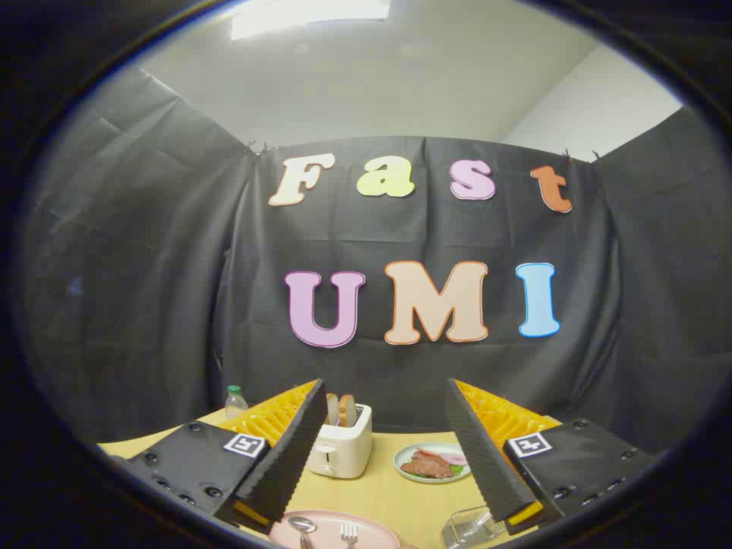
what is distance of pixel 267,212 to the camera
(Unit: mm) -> 1021 mm
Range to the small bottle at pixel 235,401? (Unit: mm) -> 437 mm
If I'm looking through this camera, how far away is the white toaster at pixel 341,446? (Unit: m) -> 0.365 m
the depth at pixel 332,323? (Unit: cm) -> 84.0 cm
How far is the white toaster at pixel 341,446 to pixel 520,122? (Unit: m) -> 2.647 m
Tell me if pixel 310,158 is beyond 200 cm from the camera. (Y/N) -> N
